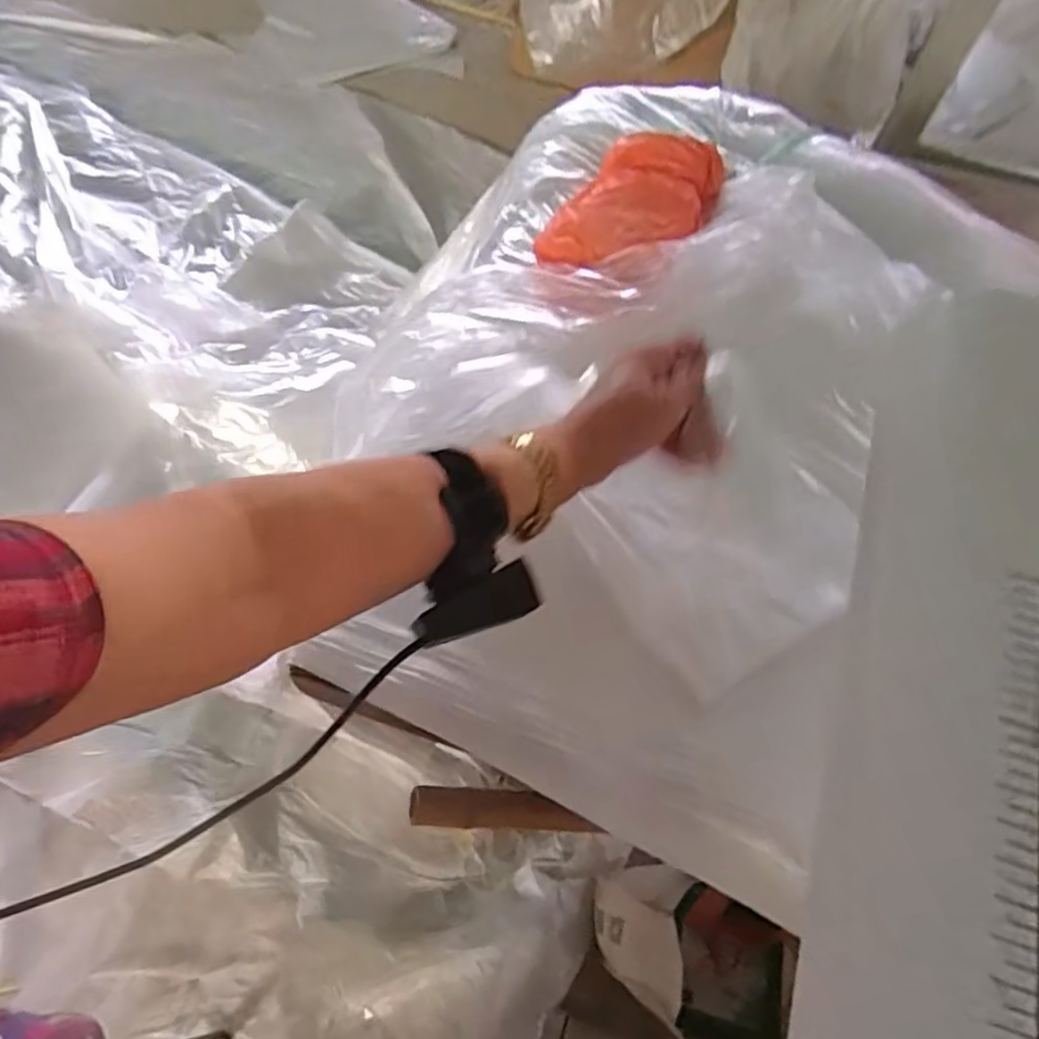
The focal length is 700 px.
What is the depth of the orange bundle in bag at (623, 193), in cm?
66.1
